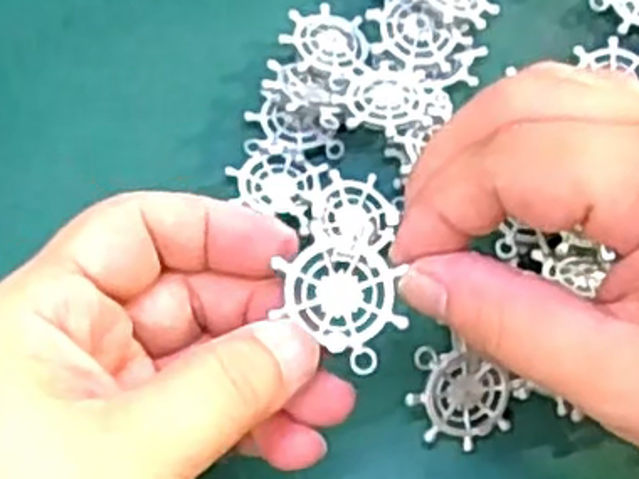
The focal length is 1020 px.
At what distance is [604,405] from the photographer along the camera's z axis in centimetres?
21.2

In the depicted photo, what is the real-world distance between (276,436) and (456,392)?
0.222 feet

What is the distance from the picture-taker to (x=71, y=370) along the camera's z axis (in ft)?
0.712

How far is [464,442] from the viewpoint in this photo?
28.6cm

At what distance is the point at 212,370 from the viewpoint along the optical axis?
21.2 centimetres

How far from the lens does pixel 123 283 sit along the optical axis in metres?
0.235

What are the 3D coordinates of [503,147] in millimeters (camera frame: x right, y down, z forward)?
(38, -19, 215)

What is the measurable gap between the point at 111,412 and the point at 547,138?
0.343 ft

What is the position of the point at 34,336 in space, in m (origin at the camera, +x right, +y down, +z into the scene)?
(-0.061, 0.021, 0.217)

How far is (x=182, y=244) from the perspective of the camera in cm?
23.9

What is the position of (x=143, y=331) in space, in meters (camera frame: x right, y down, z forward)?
(-0.042, 0.022, 0.242)

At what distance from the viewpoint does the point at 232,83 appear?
345mm

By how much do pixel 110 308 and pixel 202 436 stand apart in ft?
0.136

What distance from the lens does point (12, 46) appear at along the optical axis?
0.357 meters

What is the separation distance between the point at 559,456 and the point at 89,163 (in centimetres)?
17.3

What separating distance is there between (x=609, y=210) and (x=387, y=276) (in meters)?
0.056

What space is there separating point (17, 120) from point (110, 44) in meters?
0.041

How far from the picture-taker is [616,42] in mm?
343
